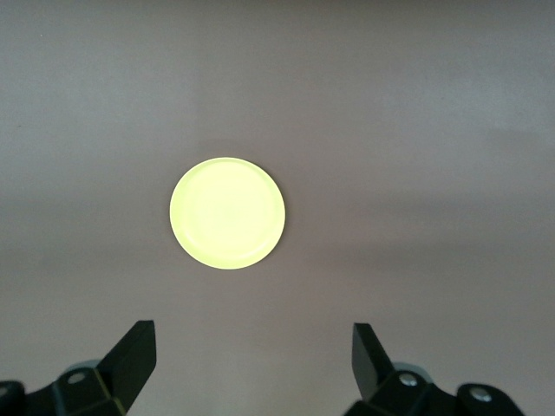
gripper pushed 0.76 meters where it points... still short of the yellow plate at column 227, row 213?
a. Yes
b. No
b.
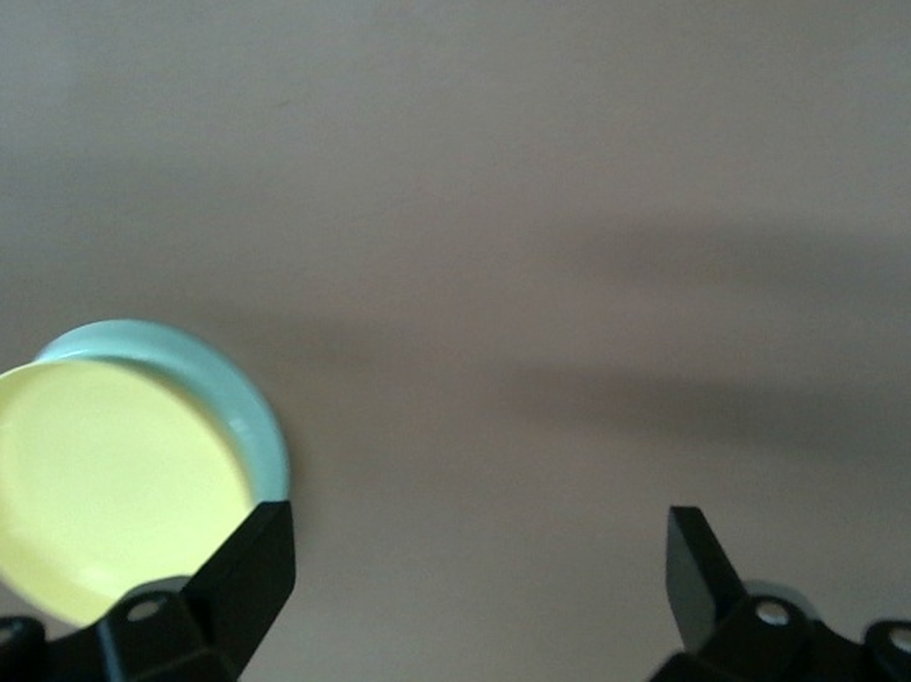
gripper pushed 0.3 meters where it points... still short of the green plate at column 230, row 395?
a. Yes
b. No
b.
